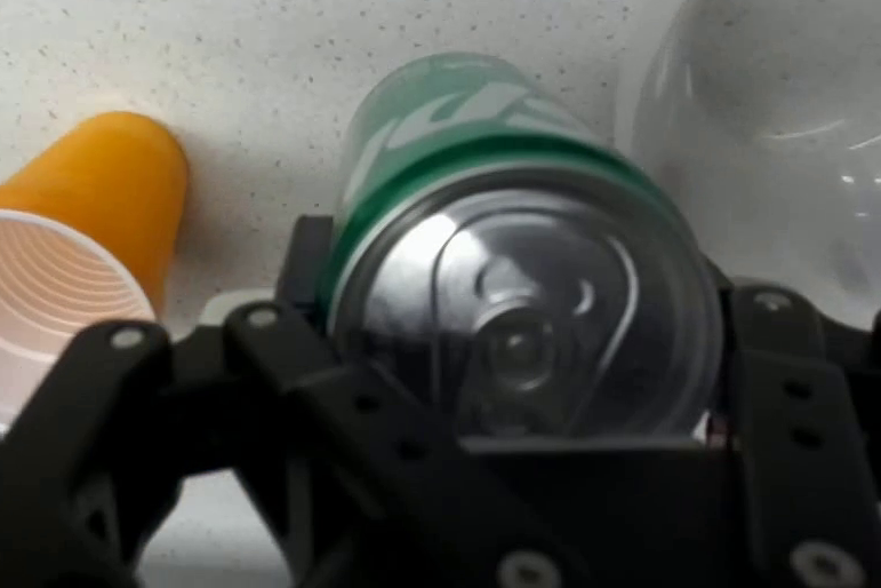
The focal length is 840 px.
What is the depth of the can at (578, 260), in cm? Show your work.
Actual size ≈ 5.7 cm
Edge pixels: (336, 224), (713, 281)
Apparent size = sqrt((713 - 336)^2 + (281 - 224)^2) = 381 px
Distance = focal length * actual size / apparent size = 840 * 5.7 / 381 = 12.6 cm
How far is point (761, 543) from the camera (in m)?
0.074
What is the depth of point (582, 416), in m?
0.126
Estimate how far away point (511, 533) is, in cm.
7.5
